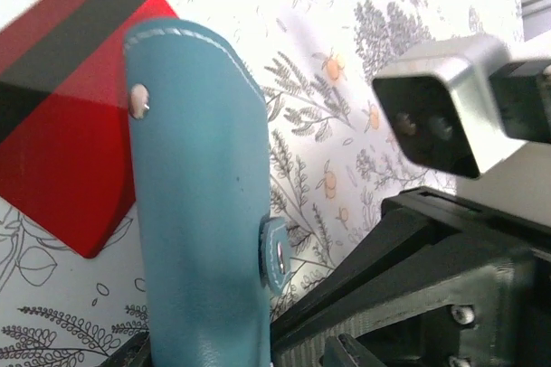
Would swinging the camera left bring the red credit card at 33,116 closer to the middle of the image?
Yes
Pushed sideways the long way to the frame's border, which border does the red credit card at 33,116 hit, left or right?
Right
